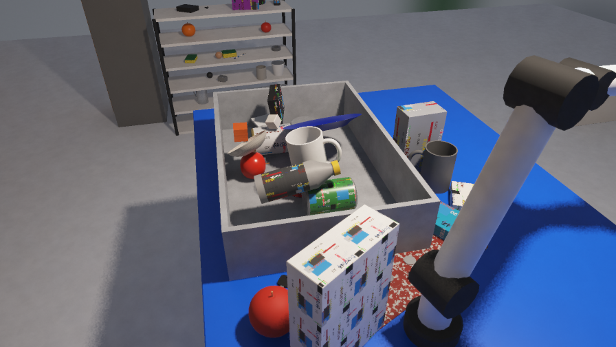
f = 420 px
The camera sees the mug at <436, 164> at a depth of 94.8 centimetres.
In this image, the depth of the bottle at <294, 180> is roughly 83.1 centimetres.
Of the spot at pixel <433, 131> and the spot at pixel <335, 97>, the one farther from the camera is the spot at pixel <335, 97>.
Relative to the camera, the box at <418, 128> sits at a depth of 97.4 centimetres.
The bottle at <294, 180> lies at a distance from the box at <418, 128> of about 34.0 centimetres.
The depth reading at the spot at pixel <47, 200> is 217.2 centimetres.
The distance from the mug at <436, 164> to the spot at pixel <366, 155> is 22.3 centimetres.
